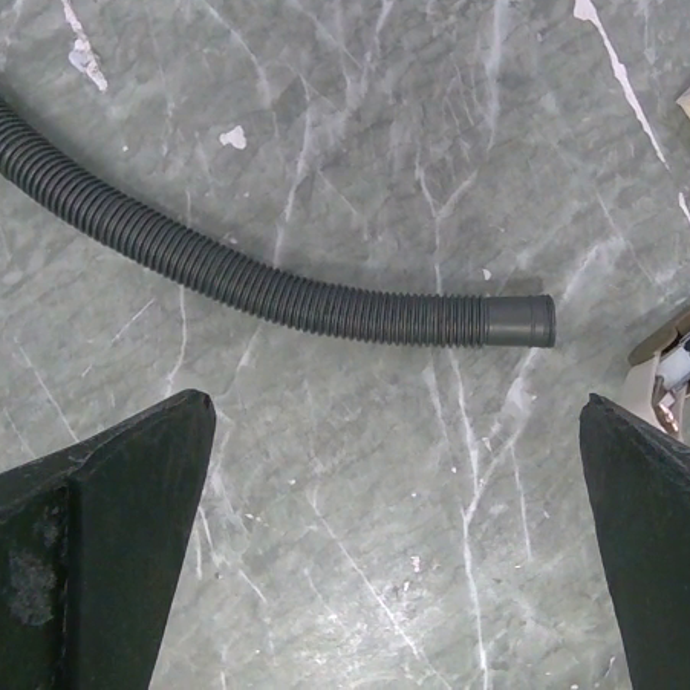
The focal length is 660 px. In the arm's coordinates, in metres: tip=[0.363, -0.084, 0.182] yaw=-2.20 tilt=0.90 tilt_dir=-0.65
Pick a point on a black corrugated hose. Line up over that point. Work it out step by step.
Black corrugated hose: pixel (325, 308)
Spot straight below the gripper: (403, 366)
Offset right in the picture ≈ -0.035 m
Offset up in the picture ≈ 0.026 m
Picture right, in the arm's axes = (cos(yaw), sin(yaw)) = (cos(-2.20), sin(-2.20)) = (-0.589, -0.808)
Picture up, in the arm's axes = (-sin(yaw), cos(yaw)) = (0.808, -0.589)
Move = offset right × picture right + offset up × picture up = -0.035 × (-0.589, -0.808) + 0.026 × (0.808, -0.589) = (0.042, 0.013) m
Goal = tip + move = (0.363, -0.084) + (0.042, 0.013) = (0.405, -0.071) m
Length of the move = √(0.042² + 0.013²) = 0.044 m
Lined up already (within 0.02 m)? 0.044 ≥ 0.02, so no
